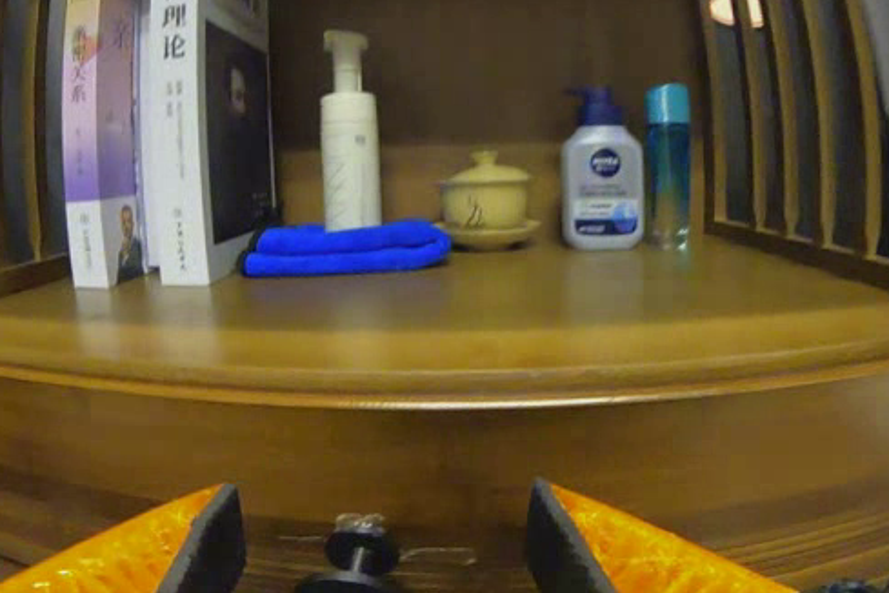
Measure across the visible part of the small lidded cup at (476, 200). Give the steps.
True size ≈ 7.1 cm
Endpoints: (440, 200), (533, 200)
Size in pixels = 533 - 440 = 93 px
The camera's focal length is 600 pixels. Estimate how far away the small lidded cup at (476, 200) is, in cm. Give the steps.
Depth = focal length × true size / size in pixels = 600 × 7.1 / 93 = 45.8 cm
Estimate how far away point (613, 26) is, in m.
0.487
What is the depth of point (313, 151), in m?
0.533
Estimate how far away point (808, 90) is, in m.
0.310
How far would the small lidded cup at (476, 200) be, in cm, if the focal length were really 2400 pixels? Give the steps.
Depth = focal length × true size / size in pixels = 2400 × 7.1 / 93 = 183.2 cm
